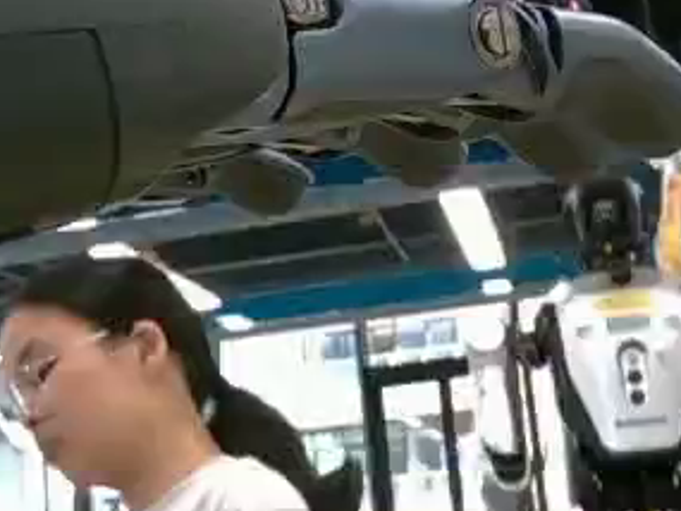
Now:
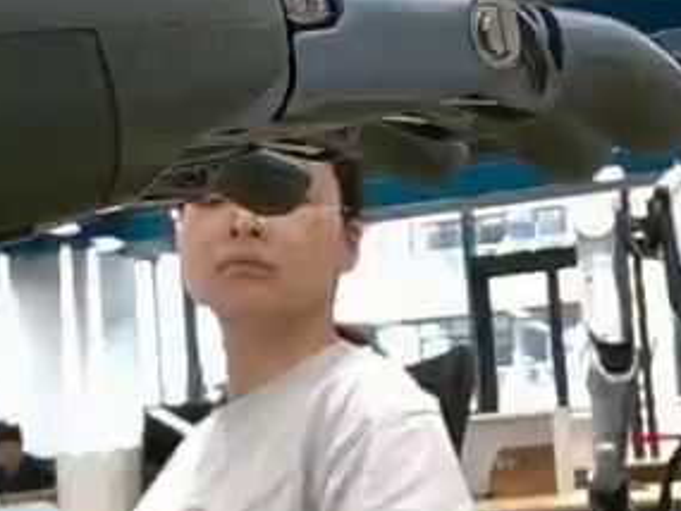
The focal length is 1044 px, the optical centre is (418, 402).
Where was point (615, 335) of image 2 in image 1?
[508, 444]
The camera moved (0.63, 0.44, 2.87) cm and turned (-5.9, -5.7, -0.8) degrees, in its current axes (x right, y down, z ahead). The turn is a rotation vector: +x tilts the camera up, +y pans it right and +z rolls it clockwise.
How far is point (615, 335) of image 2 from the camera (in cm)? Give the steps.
Same point in image 1: (508, 444)
Lens distortion: small
Corrected for the turn = (508, 444) rotated by (5.9, 5.7, 0.8) degrees = (614, 338)
Disparity in y = 338 - 335 = 3 px, too small to triangulate
Estimated depth ≈ 167.4 cm
